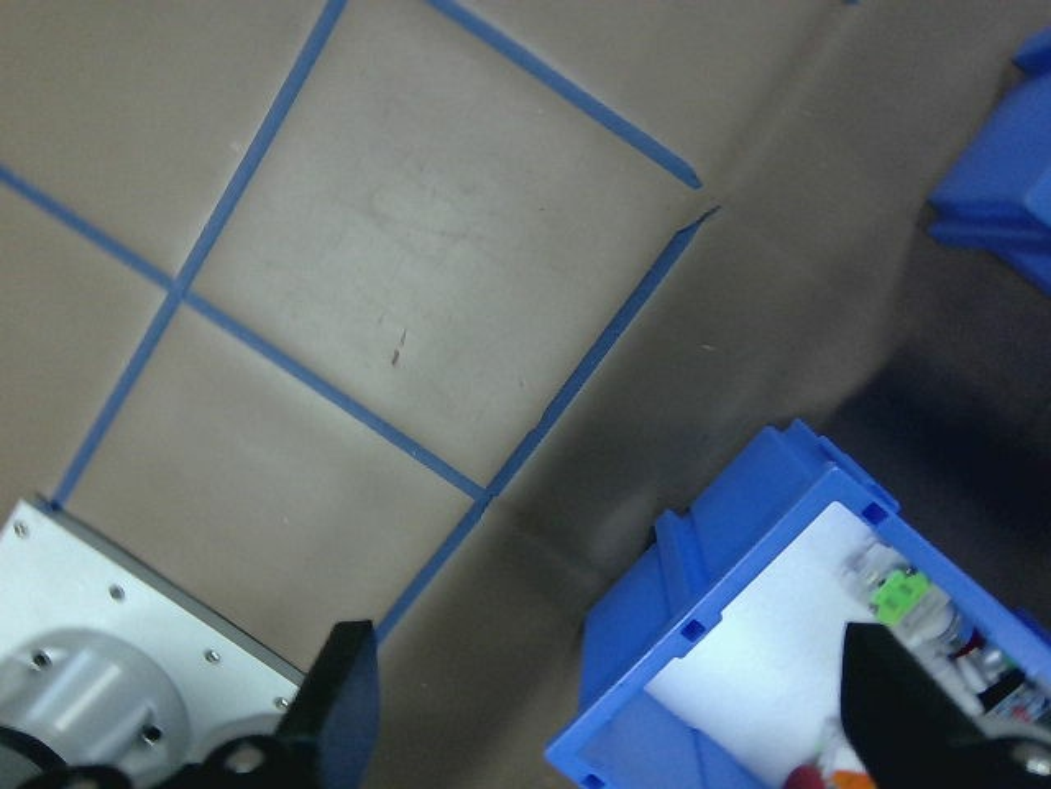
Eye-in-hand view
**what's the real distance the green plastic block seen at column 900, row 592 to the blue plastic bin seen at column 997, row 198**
~220 mm

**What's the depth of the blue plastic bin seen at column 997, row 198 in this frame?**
~344 mm

